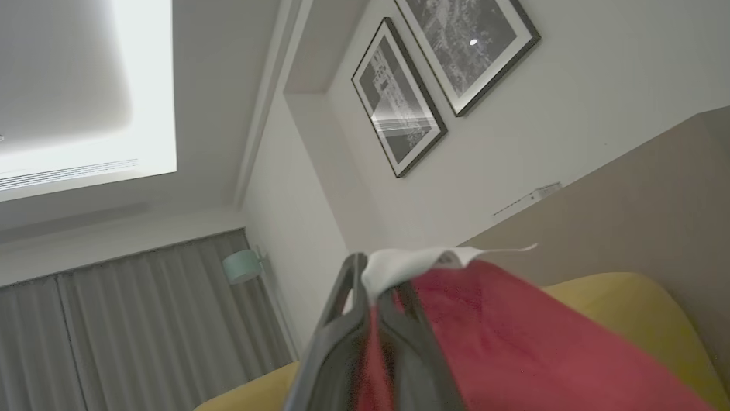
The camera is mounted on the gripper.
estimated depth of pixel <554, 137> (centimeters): 122.3
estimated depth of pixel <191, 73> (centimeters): 218.0
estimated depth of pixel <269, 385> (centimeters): 249.5
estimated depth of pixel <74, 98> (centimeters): 204.7
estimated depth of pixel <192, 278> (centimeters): 342.3
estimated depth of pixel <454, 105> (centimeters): 149.9
